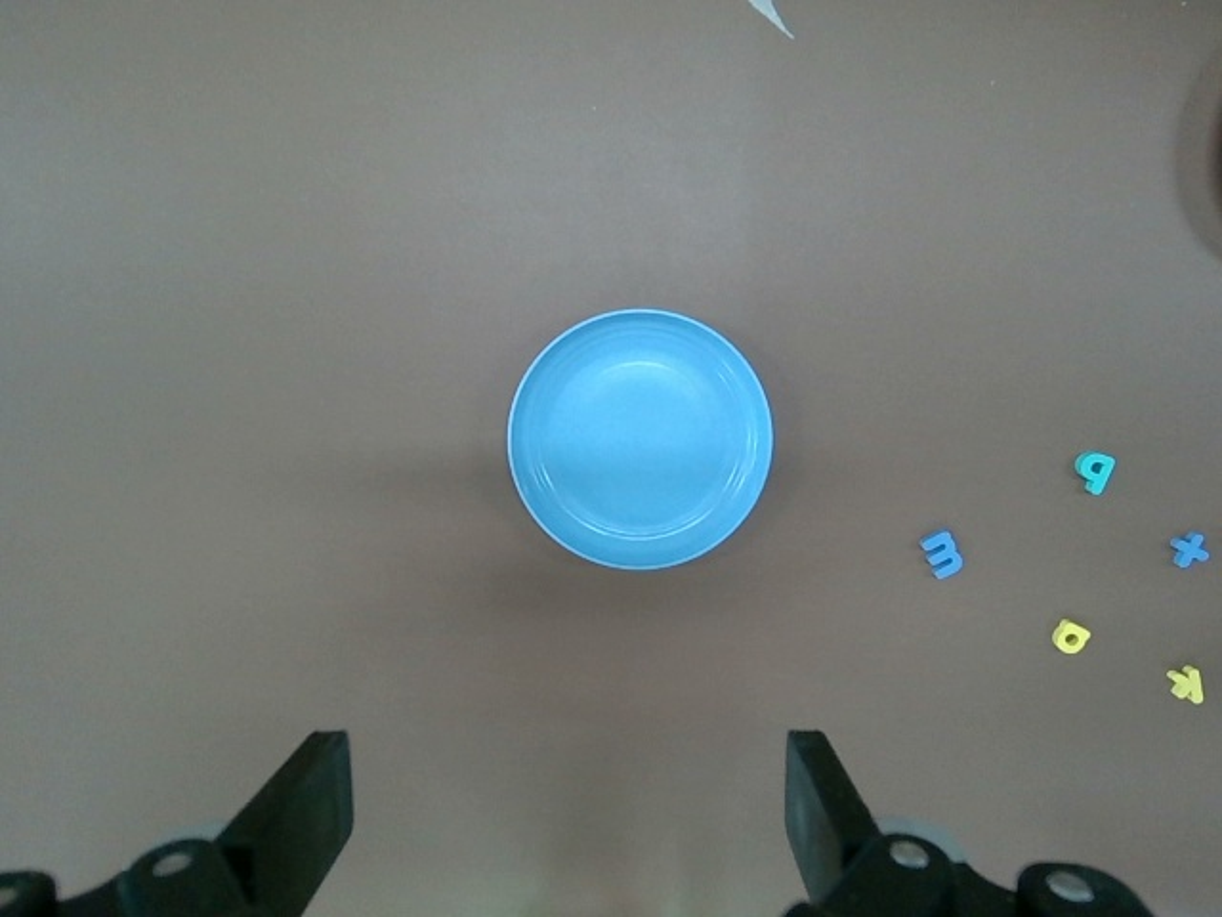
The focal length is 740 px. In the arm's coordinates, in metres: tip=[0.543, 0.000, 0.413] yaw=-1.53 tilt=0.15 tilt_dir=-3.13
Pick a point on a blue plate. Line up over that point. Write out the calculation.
Blue plate: pixel (638, 415)
Where the gripper would land: (605, 419)
Offset right in the image ≈ 0.026 m
Offset up in the image ≈ 0.003 m
Image right, in the arm's axes = (cos(yaw), sin(yaw)) = (cos(-1.53), sin(-1.53)) = (0.041, -0.999)
Image up, in the arm's axes = (-sin(yaw), cos(yaw)) = (0.999, 0.041)
Move = offset right · image right + offset up · image up = 0.026 · (0.041, -0.999) + 0.003 · (0.999, 0.041) = (0.004, -0.026) m
Target = tip + move = (0.543, 0.000) + (0.004, -0.026) = (0.547, -0.026) m
Distance to move = √(0.004² + (-0.026)²) = 0.026 m
Lined up to begin with (within 0.02 m)? 0.026 ≥ 0.02, so no
